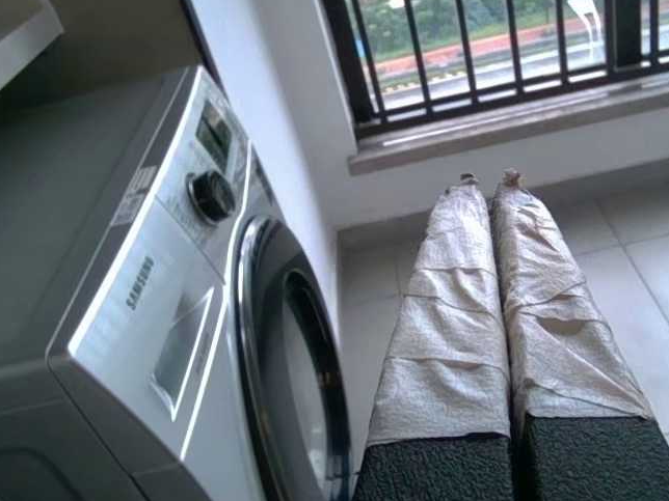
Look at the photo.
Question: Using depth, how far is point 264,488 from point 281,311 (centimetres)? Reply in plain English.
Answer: Point 264,488 and point 281,311 are 22.5 cm apart.

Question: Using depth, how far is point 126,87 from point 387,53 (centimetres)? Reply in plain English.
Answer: Point 126,87 and point 387,53 are 91.9 cm apart.

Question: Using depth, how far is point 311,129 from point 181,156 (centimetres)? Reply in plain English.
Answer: Point 311,129 and point 181,156 are 92.3 cm apart.

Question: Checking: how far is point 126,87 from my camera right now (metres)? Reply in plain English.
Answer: Measured from the camera, point 126,87 is 0.908 m away.

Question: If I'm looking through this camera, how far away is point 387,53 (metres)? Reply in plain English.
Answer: The distance from the camera to point 387,53 is 1.686 m.

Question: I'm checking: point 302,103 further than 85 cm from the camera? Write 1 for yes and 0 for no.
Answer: 1

